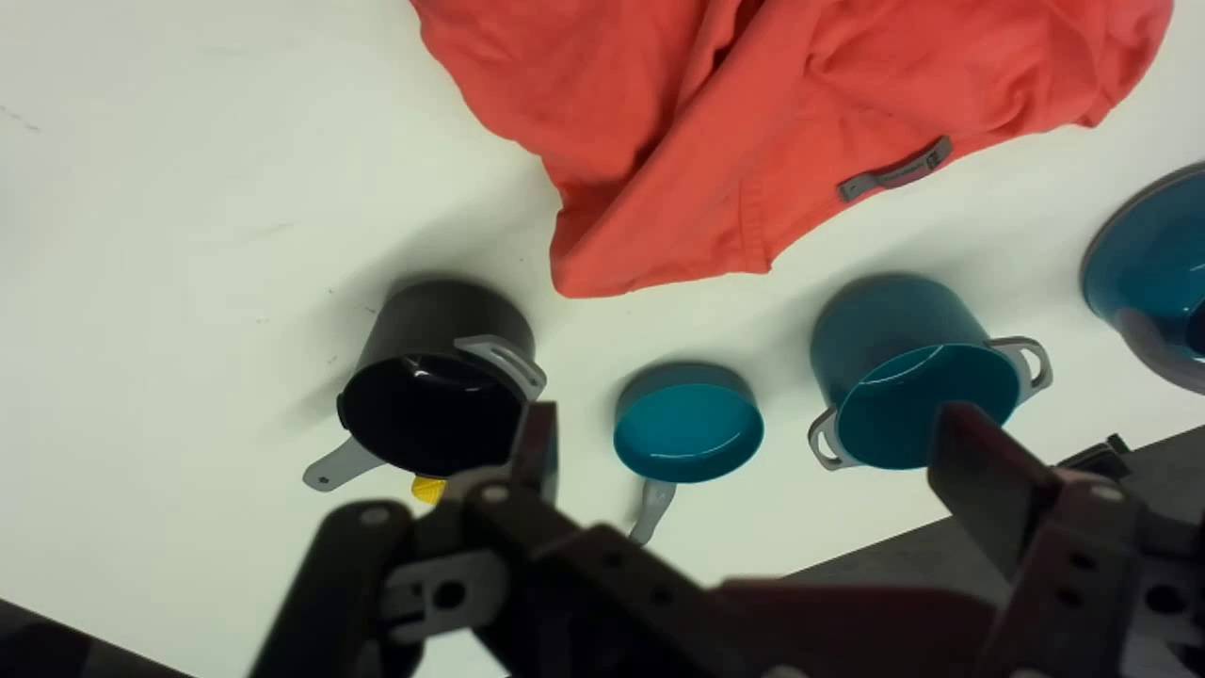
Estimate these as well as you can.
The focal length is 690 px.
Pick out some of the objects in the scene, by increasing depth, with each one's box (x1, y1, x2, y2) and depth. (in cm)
red cloth: [412, 0, 1172, 297], 34.3 cm
teal pot: [809, 274, 1052, 471], 41.8 cm
black pot: [303, 281, 546, 492], 47.8 cm
blue bowl: [613, 363, 764, 483], 55.2 cm

